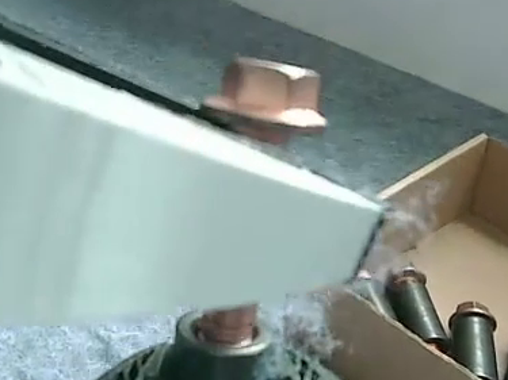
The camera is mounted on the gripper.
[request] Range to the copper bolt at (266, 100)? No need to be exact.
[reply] 9 cm.
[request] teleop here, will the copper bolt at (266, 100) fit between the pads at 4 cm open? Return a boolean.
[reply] True
